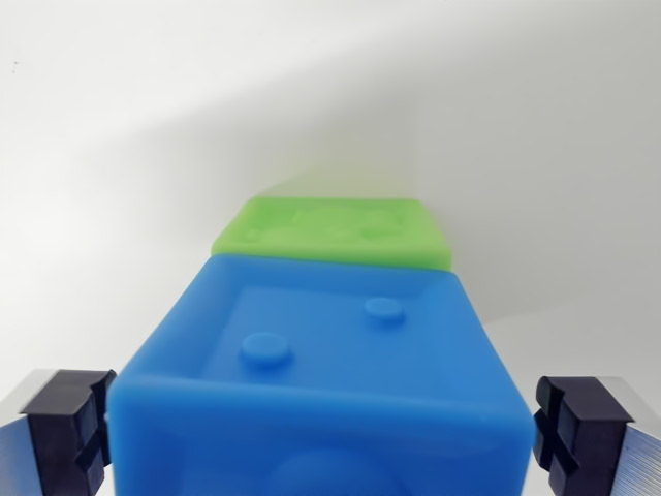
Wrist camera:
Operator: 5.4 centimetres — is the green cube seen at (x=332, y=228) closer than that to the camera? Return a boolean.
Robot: False
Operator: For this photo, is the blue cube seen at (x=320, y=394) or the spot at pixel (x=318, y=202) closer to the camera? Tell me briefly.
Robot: Closer: the blue cube seen at (x=320, y=394)
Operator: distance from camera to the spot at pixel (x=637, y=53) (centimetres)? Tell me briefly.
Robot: Roughly 15.1 centimetres from the viewpoint.
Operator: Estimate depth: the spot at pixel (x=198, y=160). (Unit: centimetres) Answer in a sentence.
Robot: It's about 16.1 centimetres away.
